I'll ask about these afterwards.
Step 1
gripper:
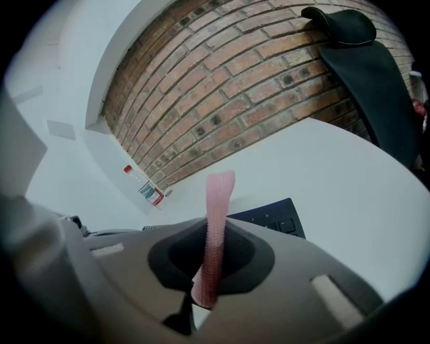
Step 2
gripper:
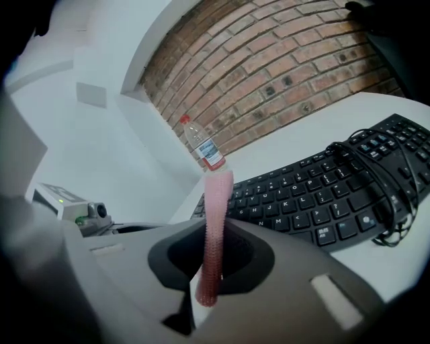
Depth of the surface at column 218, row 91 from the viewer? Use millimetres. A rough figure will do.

366 mm

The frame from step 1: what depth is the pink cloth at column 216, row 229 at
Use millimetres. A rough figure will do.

81 mm

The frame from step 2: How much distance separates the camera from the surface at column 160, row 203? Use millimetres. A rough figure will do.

428 mm

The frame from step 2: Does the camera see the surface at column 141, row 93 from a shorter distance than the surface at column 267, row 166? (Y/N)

N

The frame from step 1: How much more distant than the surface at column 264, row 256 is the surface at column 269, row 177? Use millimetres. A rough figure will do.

154 mm

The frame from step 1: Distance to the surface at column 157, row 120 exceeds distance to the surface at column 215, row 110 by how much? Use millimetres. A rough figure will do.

60 mm

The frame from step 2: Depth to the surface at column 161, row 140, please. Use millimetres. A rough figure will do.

511 mm

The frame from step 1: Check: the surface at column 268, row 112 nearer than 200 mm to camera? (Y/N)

N

